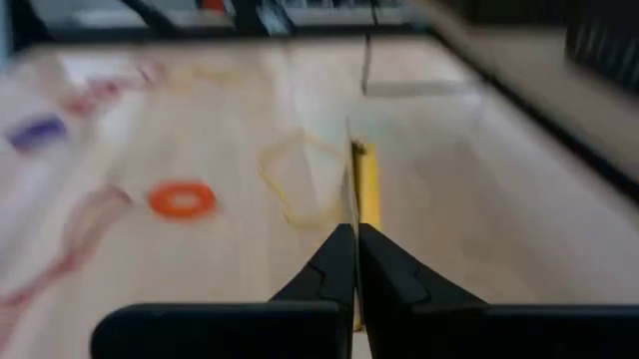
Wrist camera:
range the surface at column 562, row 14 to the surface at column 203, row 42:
56.5cm.
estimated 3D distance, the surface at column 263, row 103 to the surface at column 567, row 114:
35.7cm.
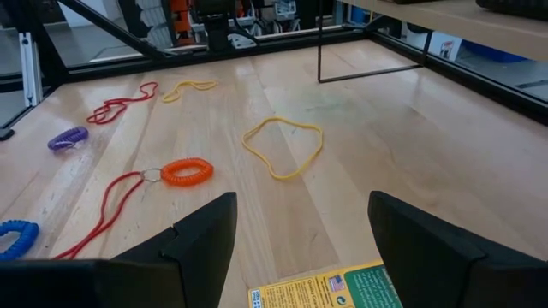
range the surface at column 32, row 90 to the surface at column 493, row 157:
74.5cm.
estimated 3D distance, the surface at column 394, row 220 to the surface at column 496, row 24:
15.6cm.
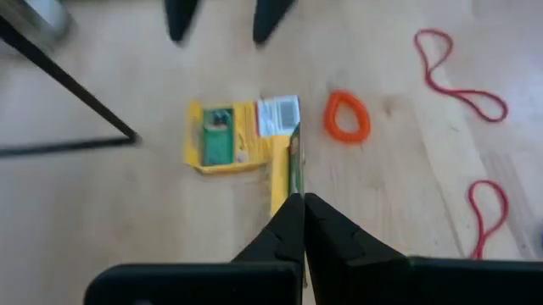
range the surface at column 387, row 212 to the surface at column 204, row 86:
23.0cm.
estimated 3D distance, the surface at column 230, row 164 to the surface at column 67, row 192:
16.7cm.
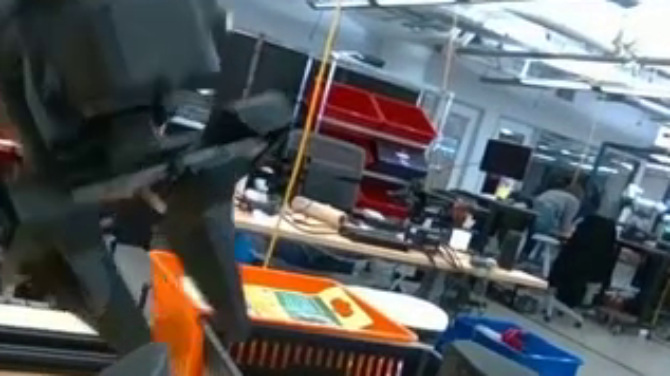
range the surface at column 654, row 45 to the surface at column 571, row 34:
51.2cm.
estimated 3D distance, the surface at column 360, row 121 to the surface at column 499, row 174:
119.4cm.
